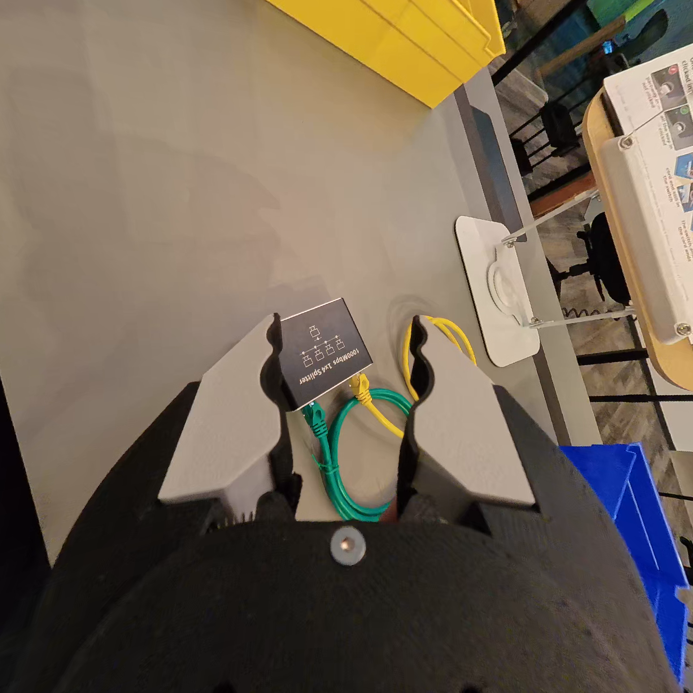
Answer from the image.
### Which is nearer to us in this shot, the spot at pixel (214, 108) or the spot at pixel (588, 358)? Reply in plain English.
The nearer one is the spot at pixel (214, 108).

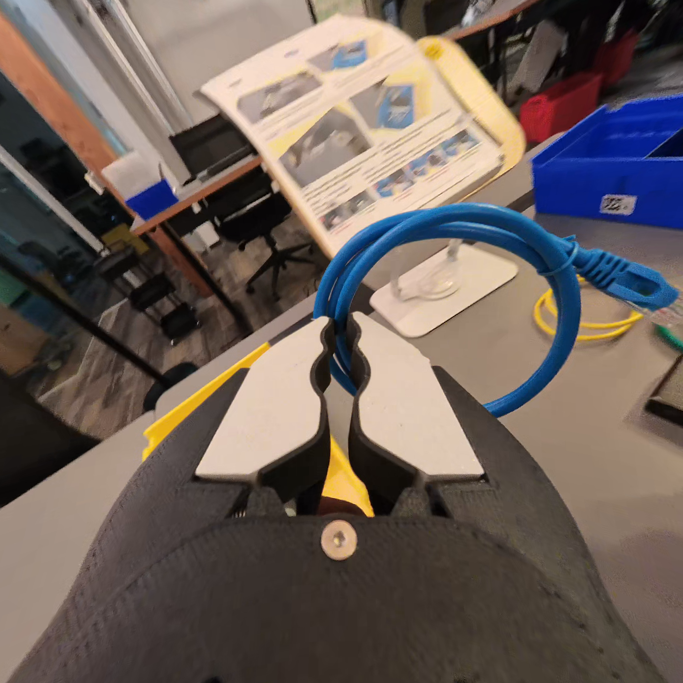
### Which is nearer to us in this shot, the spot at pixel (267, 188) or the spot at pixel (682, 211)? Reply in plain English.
The nearer one is the spot at pixel (682, 211).

